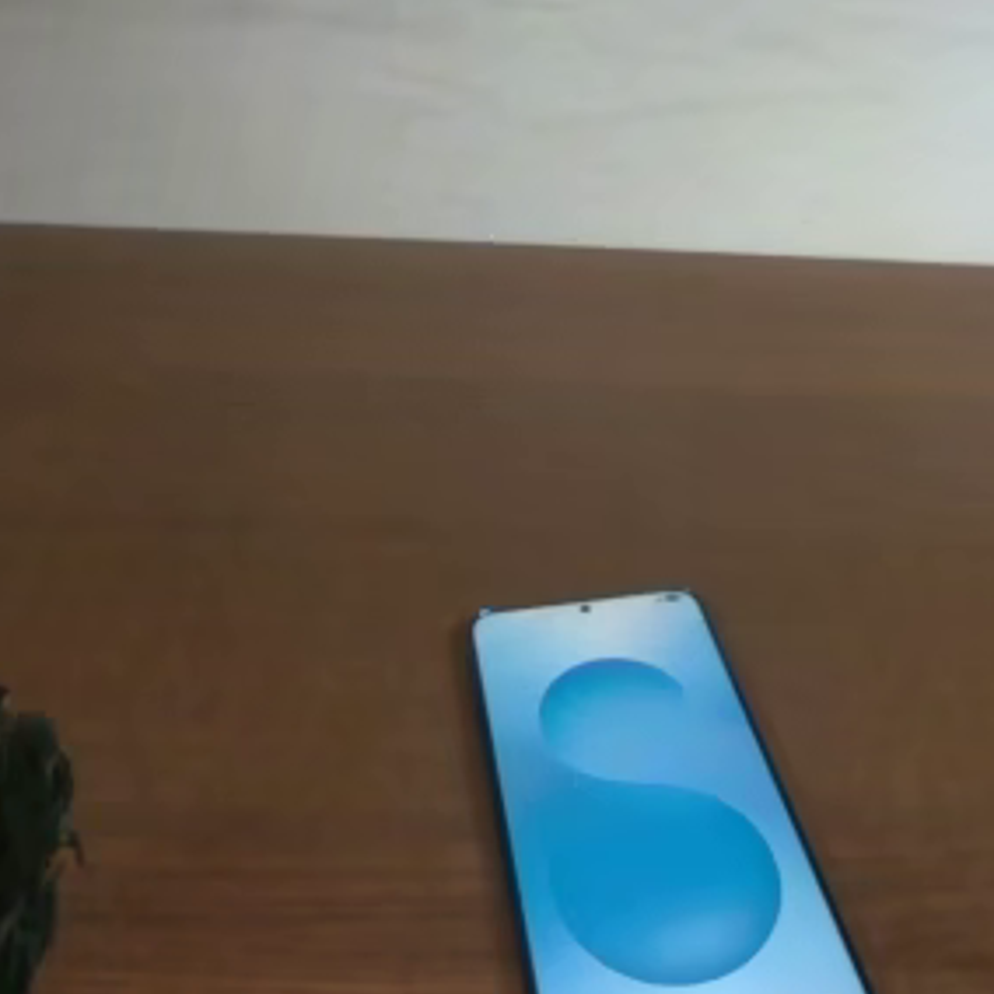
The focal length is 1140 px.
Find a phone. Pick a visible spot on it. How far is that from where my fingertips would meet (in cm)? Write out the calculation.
Where the fingertips would meet: pixel (598, 800), depth ~ 9.5 cm
Phone: pixel (680, 922), depth ~ 26.7 cm
Ahead = object depth - fingertip depth = 26.7 - 9.5 = 17.2 cm
Right of the fingertips ~ 1.8 cm
Down from the fingertips ~ 9.0 cm
Total distance = sqrt(ahead**2 + right**2 + down**2) = sqrt(17.2**2 + 1.8**2 + 9.0**2) = 19.5 cm
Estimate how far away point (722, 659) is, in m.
0.344
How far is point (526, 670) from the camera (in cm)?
33.7
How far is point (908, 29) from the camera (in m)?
0.575
